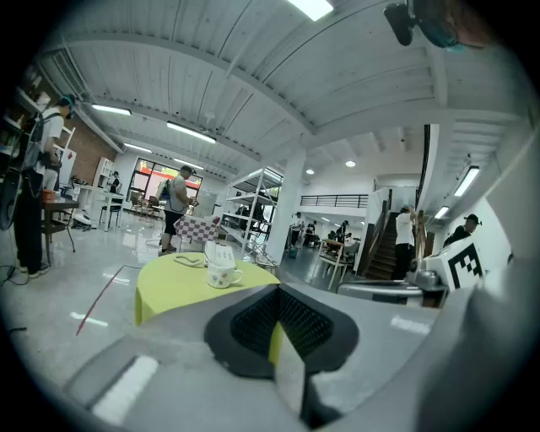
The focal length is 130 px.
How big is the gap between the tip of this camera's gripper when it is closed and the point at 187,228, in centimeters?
211.2

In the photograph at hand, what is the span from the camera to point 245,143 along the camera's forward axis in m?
2.83

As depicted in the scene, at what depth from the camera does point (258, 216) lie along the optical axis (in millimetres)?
2034

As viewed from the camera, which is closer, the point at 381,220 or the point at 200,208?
the point at 381,220

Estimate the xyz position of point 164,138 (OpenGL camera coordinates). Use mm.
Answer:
(-3275, 2403, -2815)

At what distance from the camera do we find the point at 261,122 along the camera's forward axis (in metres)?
2.05

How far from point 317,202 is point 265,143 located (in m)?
3.39

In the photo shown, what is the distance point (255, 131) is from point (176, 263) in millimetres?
2724

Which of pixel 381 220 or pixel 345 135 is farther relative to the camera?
pixel 381 220

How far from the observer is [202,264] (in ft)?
1.64

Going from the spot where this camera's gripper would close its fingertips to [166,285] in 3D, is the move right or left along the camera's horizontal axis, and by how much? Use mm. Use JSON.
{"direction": "left", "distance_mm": 340}

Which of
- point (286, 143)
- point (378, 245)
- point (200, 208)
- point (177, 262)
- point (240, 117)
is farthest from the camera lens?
point (200, 208)

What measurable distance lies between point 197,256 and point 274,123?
2.41 m

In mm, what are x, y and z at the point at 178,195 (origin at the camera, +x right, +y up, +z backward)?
(-1477, 353, -1739)

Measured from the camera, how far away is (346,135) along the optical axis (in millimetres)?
1533

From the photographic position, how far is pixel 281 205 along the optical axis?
7.109 feet

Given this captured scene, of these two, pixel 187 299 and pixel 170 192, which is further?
pixel 170 192

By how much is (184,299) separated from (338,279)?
7.626 ft

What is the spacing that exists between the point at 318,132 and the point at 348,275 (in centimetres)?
278.0

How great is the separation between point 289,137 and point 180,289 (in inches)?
108.55

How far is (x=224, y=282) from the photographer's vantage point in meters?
0.38

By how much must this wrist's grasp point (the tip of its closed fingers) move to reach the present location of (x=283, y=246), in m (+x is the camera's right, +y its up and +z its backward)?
(0.201, -0.453, -2.049)

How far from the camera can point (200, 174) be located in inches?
174.45

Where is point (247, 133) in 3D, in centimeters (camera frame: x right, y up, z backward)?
(-52.4, 182.3, -244.8)

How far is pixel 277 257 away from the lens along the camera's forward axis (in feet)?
6.91

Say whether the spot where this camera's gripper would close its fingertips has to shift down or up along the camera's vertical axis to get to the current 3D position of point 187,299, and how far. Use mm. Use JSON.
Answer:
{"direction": "down", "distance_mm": 182}

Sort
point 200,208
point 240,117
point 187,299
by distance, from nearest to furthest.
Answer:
point 187,299, point 240,117, point 200,208
